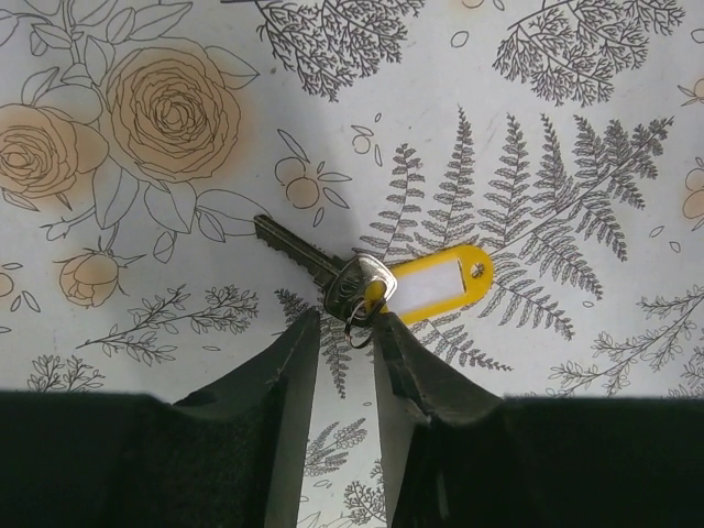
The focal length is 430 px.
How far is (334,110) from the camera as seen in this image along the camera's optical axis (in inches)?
5.25

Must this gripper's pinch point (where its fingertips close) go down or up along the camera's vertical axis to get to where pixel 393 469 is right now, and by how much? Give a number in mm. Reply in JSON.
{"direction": "down", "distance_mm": 25}

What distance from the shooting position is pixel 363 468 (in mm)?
172

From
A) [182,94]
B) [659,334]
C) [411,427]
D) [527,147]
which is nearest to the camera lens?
[411,427]

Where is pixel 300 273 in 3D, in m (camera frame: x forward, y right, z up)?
(0.145, -0.018, -0.001)

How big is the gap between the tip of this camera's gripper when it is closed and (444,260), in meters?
0.042

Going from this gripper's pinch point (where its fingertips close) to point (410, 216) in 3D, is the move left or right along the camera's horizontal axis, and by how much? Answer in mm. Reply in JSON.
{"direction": "right", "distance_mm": 23}

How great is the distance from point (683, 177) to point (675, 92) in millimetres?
32

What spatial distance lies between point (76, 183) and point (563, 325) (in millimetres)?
180

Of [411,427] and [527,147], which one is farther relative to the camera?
[527,147]

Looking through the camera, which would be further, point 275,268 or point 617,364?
point 617,364

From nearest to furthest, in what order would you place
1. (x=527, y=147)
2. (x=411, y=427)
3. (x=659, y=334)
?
(x=411, y=427)
(x=527, y=147)
(x=659, y=334)

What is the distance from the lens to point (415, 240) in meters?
0.150

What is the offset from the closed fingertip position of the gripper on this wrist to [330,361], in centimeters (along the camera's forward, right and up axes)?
(0.7, -0.5, -1.5)

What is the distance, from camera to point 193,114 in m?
0.126

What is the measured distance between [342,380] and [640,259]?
12.8cm

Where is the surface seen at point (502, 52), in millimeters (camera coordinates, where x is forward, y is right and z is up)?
(138, 48, 71)

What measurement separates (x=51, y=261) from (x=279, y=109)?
3.32 inches

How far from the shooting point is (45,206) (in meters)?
0.125

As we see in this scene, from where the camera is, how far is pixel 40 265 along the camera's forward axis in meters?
0.130

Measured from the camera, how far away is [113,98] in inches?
4.78

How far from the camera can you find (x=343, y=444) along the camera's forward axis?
16.7 cm

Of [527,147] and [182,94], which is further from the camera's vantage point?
[527,147]

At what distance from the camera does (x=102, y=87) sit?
120 millimetres

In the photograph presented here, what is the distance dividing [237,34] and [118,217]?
6.5 cm

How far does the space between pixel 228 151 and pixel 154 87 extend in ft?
0.087

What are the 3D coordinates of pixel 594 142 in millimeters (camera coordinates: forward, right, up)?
(152, 86, 46)
